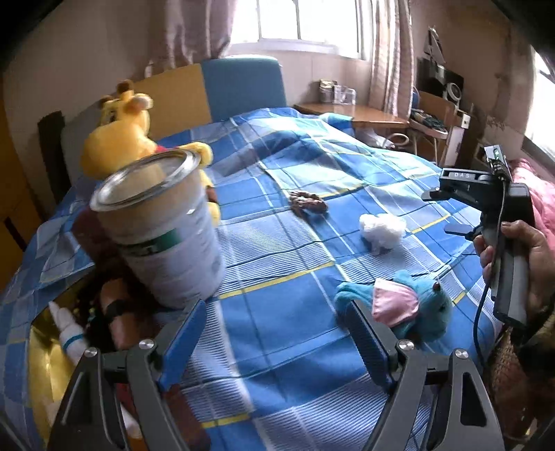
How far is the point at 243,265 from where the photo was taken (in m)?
0.303

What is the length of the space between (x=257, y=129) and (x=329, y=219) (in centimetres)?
42.3

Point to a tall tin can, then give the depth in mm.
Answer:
[163,236], 176 mm

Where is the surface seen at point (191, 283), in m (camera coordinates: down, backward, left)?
(0.048, -0.232, 0.097)

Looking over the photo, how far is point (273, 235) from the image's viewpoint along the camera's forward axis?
1.138 feet

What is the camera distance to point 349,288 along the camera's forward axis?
0.234 m

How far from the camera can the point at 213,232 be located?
0.249 meters

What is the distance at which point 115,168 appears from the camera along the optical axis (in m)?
0.194

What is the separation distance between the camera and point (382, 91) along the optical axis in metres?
1.132

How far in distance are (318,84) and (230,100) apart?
0.745 m

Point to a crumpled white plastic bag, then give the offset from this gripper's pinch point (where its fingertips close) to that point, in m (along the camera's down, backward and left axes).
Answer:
(382, 229), offset (-0.055, -0.170, -0.165)

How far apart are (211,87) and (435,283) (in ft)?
3.271

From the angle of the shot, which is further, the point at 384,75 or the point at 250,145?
the point at 384,75

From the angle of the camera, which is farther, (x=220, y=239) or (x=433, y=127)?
(x=433, y=127)

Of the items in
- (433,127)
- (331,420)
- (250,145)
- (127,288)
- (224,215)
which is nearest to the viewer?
(331,420)

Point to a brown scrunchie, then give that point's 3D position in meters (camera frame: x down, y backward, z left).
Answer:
[309,203], at (-0.069, -0.370, -0.060)

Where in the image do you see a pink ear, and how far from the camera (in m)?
(399, 305), 0.202 m

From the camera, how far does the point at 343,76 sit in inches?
44.14

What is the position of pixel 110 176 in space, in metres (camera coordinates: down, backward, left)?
(-0.079, -0.190, 0.198)

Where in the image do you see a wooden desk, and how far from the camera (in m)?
(354, 113), 0.977 m

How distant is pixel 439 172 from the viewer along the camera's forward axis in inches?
20.42

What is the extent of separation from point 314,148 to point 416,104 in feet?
5.554

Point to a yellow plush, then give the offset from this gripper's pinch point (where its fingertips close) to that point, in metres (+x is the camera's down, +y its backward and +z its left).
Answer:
(118, 139), offset (-0.160, -0.053, 0.190)
